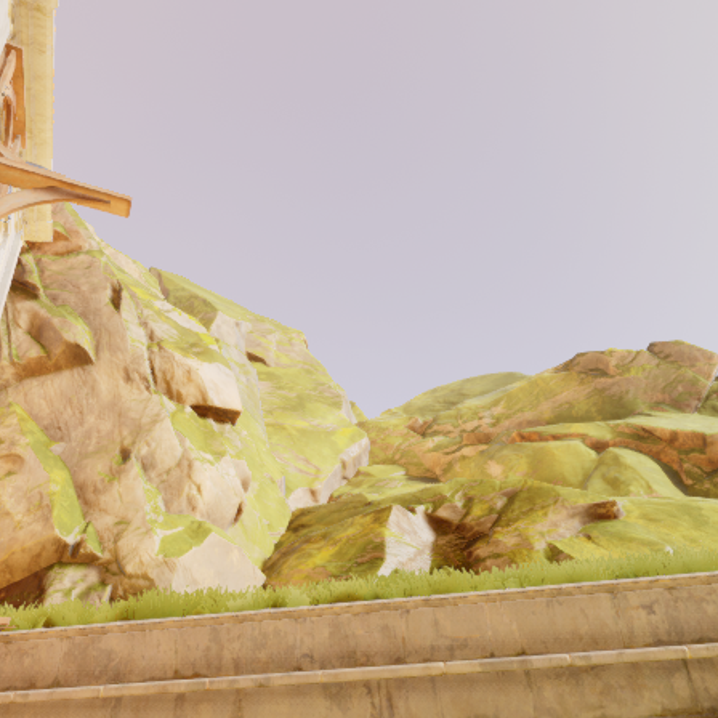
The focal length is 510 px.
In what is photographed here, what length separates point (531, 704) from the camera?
419 centimetres

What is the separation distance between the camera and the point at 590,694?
413 centimetres

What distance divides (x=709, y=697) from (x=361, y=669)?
2857 millimetres

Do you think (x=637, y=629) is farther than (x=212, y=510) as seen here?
No

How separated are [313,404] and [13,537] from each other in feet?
32.4

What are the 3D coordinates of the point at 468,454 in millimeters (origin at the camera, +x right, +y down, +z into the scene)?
(3314, 2876, 15119)

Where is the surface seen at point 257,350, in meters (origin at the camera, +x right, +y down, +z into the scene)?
(-3.66, -0.28, 18.92)

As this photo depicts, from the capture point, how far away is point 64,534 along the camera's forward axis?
7937mm

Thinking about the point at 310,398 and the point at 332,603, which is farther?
the point at 310,398

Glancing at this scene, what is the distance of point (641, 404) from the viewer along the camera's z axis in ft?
49.3

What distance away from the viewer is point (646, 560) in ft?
16.6

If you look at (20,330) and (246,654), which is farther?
(20,330)

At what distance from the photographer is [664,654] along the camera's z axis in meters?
4.05

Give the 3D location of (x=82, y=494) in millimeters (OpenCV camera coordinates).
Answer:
(-4568, 2269, 8715)

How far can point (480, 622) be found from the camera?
14.9 ft

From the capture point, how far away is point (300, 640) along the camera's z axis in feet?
15.8

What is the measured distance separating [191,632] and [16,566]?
4.59 m

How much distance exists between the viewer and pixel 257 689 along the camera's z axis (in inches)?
186

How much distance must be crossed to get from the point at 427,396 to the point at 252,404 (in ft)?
36.8

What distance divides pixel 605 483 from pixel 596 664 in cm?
767

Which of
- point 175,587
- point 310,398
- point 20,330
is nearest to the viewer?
point 175,587

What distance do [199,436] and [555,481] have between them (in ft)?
26.3

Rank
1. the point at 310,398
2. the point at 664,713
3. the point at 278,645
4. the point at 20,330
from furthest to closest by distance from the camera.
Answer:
the point at 310,398
the point at 20,330
the point at 278,645
the point at 664,713
